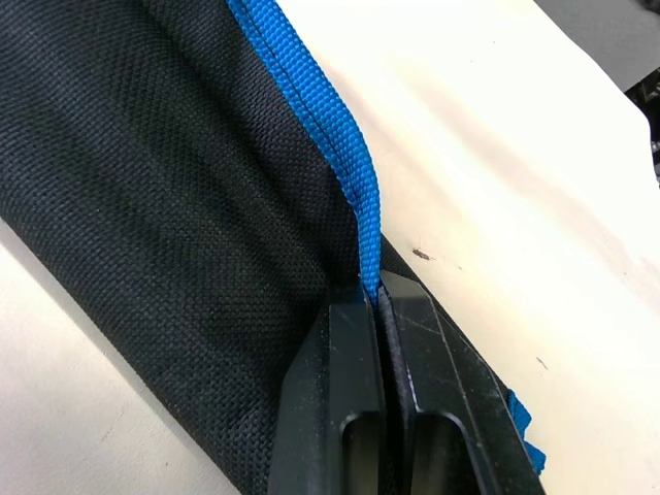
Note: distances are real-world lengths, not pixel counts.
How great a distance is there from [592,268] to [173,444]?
0.649 feet

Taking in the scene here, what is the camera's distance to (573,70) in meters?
0.299

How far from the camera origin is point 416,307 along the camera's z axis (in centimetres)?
7.0

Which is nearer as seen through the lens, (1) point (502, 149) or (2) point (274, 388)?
(2) point (274, 388)

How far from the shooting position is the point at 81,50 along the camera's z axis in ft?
0.278

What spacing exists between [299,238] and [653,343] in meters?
0.190

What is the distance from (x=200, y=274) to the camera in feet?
0.260

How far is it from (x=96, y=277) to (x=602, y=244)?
0.233 meters

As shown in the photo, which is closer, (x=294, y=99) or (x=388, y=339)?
(x=388, y=339)

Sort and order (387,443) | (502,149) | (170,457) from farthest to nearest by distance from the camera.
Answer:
(502,149) > (170,457) > (387,443)

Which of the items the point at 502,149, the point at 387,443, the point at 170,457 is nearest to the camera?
the point at 387,443

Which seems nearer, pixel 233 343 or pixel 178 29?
pixel 233 343

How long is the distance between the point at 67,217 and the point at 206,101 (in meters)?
0.040

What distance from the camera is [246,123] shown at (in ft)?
0.324

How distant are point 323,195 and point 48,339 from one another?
0.066m

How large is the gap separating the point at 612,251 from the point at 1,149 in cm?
25.6

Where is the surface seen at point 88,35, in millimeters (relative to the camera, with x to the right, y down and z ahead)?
(-52, -45, 86)

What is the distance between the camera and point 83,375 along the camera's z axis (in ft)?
0.272

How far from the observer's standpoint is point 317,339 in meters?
0.068

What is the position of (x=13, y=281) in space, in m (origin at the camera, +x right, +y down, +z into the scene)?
(-0.067, 0.008, 0.084)

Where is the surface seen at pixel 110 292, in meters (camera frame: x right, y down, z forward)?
(-0.042, 0.009, 0.077)

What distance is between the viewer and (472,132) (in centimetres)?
19.4

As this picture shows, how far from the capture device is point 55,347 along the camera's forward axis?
83 mm
